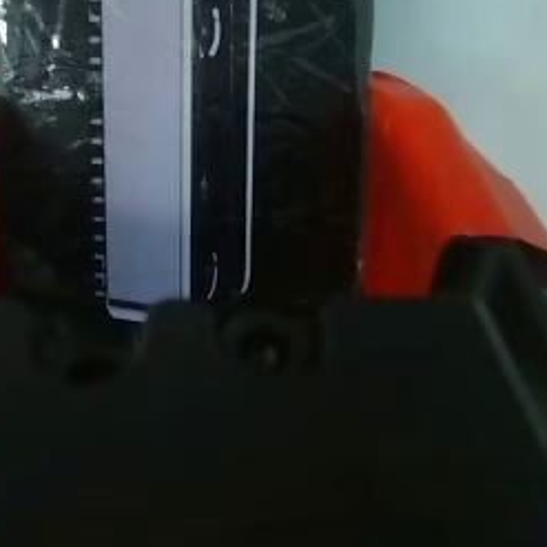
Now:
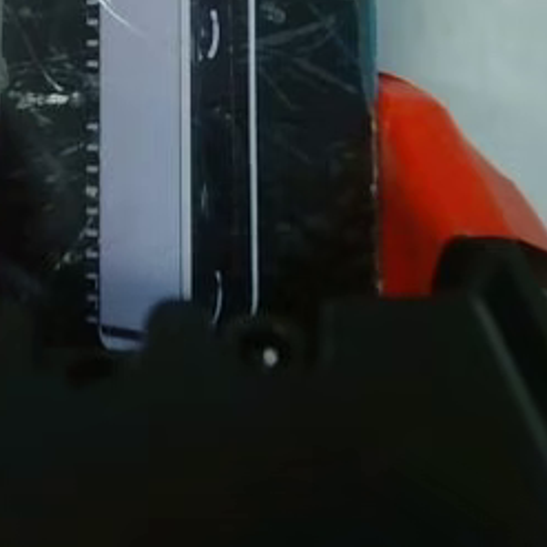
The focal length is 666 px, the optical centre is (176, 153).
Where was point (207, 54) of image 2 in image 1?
moved
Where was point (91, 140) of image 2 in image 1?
moved
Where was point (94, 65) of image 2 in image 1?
moved
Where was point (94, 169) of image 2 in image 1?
moved
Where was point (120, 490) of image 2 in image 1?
on the gripper
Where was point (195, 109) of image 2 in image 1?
moved
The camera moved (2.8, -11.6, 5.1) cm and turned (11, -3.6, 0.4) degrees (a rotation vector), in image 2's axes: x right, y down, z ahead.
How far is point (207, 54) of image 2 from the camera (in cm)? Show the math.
Same point in image 1: it moved, so can't triangulate
Estimated depth ≈ 10.2 cm
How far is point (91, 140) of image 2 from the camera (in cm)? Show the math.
Same point in image 1: it moved, so can't triangulate
Estimated depth ≈ 10.5 cm
